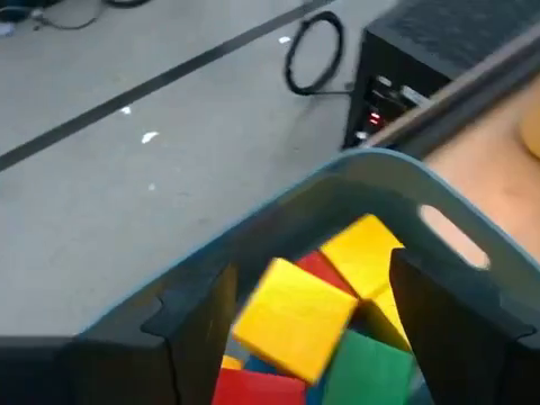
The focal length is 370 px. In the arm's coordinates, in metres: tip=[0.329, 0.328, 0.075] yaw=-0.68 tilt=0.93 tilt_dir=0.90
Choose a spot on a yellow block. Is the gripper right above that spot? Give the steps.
Yellow block: pixel (293, 315)
Where the gripper would land: (308, 299)
Gap right in the image ~ -0.006 m
Gap up in the image ~ -0.006 m
Image right, in the arm's axes = (cos(yaw), sin(yaw)) = (cos(-0.68), sin(-0.68)) = (0.778, -0.629)
Image up, in the arm's axes = (-sin(yaw), cos(yaw)) = (0.629, 0.778)
Move = gap right * image right + gap up * image up = -0.006 * (0.778, -0.629) + (-0.006) * (0.629, 0.778) = (-0.008, -0.001) m
Goal = tip + move = (0.329, 0.328) + (-0.008, -0.001) = (0.321, 0.327) m
Distance to move = sqrt((-0.008)**2 + (-0.001)**2) = 0.008 m
Lined up (within 0.02 m)? 0.008 < 0.02, so yes
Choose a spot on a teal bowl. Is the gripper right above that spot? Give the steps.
Teal bowl: pixel (501, 253)
Where the gripper would land: (308, 299)
Gap right in the image ~ 0.072 m
Gap up in the image ~ 0.014 m
Image right, in the arm's axes = (cos(yaw), sin(yaw)) = (cos(-0.68), sin(-0.68)) = (0.778, -0.629)
Image up, in the arm's axes = (-sin(yaw), cos(yaw)) = (0.629, 0.778)
Move = gap right * image right + gap up * image up = 0.072 * (0.778, -0.629) + 0.014 * (0.629, 0.778) = (0.065, -0.034) m
Goal = tip + move = (0.329, 0.328) + (0.065, -0.034) = (0.394, 0.294) m
Distance to move = sqrt(0.065**2 + (-0.034)**2) = 0.073 m
Lined up (within 0.02 m)? 0.073 >= 0.02, so no
